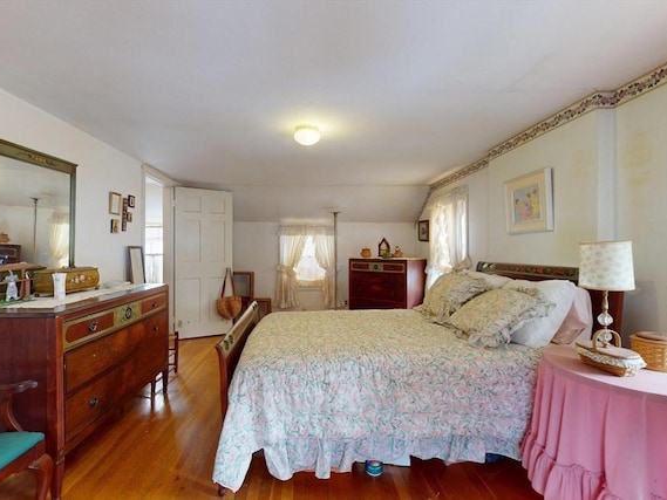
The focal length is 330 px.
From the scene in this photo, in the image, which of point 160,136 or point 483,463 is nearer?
point 483,463

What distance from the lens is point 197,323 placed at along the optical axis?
4.36 metres

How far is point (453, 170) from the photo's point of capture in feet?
13.1

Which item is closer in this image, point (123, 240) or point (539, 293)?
point (539, 293)

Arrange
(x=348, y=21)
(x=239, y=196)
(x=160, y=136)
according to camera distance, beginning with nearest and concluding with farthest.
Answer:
(x=348, y=21) < (x=160, y=136) < (x=239, y=196)

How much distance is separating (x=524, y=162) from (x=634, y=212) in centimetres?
94

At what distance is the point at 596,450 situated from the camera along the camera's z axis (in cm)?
138

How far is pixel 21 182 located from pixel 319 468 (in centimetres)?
248

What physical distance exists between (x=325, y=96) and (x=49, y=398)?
7.09ft

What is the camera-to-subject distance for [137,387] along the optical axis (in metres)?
2.23

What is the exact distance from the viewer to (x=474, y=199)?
145 inches

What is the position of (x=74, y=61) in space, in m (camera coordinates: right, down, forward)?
(-1.29, -0.94, 1.56)

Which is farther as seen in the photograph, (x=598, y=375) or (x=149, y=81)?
(x=149, y=81)

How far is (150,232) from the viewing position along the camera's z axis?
5931 mm

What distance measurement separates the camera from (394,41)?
4.82ft

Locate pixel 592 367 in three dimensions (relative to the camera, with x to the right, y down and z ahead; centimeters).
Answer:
(115, 52, 151)

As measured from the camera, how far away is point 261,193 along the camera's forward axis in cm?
481

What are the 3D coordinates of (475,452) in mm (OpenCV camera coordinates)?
(773, 1111, 1821)

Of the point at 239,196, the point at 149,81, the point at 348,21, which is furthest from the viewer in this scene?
the point at 239,196

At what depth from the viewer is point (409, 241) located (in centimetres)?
561

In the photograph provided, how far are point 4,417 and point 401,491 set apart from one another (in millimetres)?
1885

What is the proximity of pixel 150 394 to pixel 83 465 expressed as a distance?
83 centimetres

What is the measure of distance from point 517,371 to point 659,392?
1.89 ft
